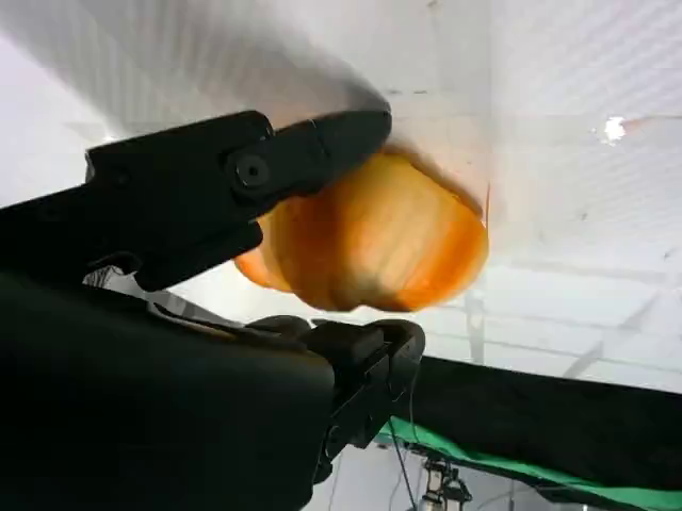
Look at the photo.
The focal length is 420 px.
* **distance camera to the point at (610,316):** 241 mm
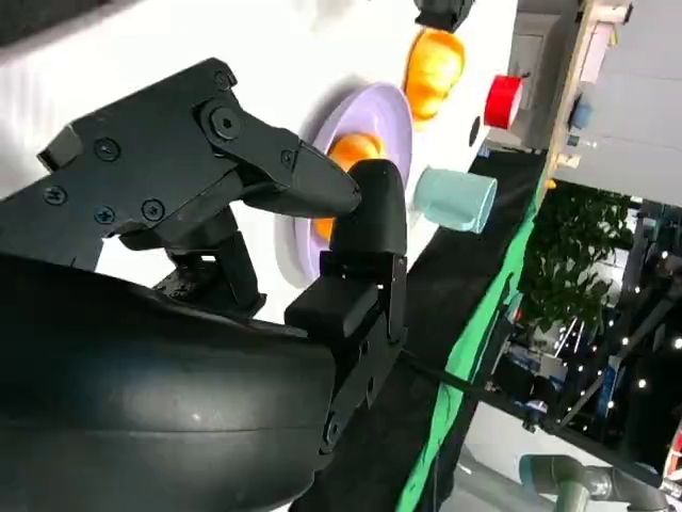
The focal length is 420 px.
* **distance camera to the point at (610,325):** 4805 mm
